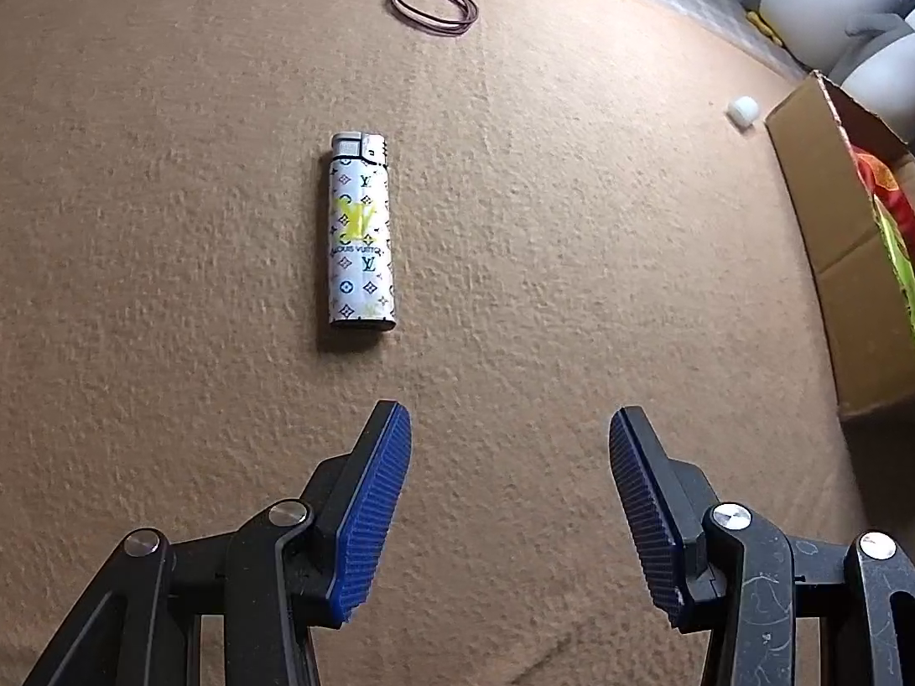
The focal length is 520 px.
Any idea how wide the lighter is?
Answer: 23 millimetres
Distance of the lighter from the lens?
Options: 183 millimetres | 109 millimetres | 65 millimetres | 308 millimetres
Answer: 183 millimetres
